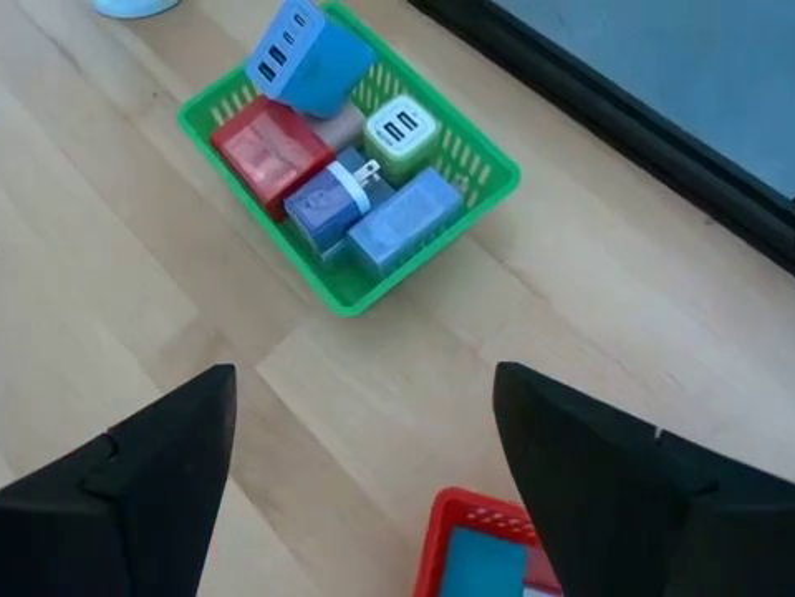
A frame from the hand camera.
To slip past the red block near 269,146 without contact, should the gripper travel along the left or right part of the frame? right
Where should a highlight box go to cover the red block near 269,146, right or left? left
